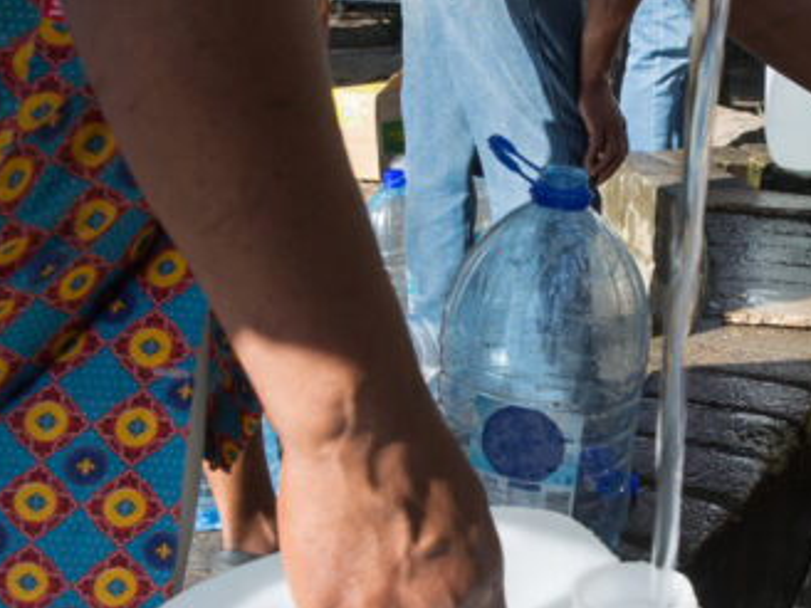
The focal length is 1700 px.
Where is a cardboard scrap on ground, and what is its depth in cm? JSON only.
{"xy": [809, 312], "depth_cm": 167.3}
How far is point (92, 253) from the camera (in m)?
1.011
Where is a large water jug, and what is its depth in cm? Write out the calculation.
Location: (547, 357)
Opposite edges: (542, 169), (557, 510)
Span in pixels = √((557 - 542)² + (510 - 169)²) = 341 px
Real span ≈ 27.3 cm
Depth = focal length × real span / span in pixels = 1700 × 27.3 / 341 = 136.1 cm
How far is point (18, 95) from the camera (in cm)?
95.3
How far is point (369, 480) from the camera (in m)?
0.833
